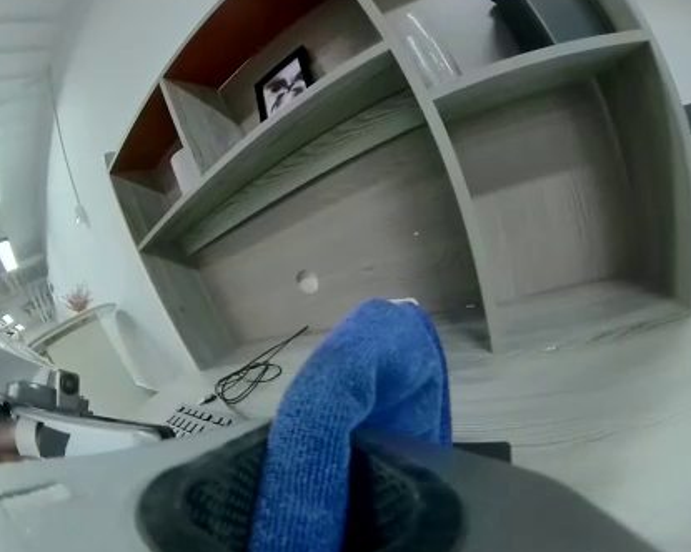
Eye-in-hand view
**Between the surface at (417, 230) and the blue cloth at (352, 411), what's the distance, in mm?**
348mm

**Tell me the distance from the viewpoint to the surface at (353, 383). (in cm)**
8.1cm

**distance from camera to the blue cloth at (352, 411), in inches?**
3.0in

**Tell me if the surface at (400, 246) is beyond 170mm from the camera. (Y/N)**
Y

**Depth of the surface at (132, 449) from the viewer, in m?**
0.048m

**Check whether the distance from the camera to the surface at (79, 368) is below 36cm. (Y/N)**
N

